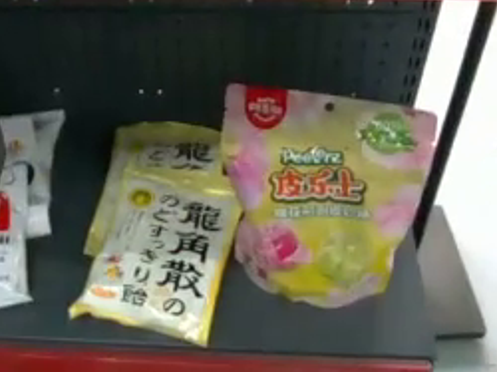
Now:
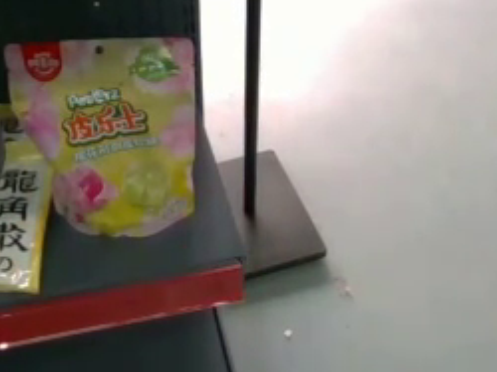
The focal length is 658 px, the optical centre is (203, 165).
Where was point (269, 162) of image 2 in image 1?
[438, 219]
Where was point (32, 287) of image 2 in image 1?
[201, 338]
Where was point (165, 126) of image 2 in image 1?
[384, 201]
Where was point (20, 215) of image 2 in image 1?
[200, 256]
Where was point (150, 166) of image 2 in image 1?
[353, 238]
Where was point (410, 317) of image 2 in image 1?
out of view
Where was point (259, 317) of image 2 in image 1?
out of view
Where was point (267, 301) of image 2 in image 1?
out of view
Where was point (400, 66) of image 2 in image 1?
out of view
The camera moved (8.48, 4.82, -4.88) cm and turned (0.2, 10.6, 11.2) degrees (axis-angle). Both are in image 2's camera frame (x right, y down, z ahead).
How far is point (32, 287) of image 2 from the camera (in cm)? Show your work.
Match in image 1: (201, 338)
Lens distortion: small
With the camera's turn undone = (201, 338) rotated by (-0.2, -10.6, -11.2) degrees = (113, 352)
Shift in x = 113 − 32 = 81 px
Pixels from centre = 113 − 203 = -90 px
Depth = (focal length × move right − pixels from centre × move ahead) / shift = (658 × 8.48 − (-90) × (-4.88)) / 81 = (5579.84 − 439.2) / 81 = 5140.64 / 81 = 63.5 cm
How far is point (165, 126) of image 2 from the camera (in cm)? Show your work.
Match in image 1: (384, 201)
Lens distortion: small
With the camera's turn undone = (384, 201) rotated by (-0.2, -10.6, -11.2) degrees = (262, 179)
Shift in x = 262 − 165 = 97 px
Pixels from centre = 262 − 203 = 59 px
Depth = (focal length × move right − pixels from centre × move ahead) / shift = (658 × 8.48 − 59 × (-4.88)) / 97 = (5579.84 − (-287.92)) / 97 = 5867.76 / 97 = 60.5 cm
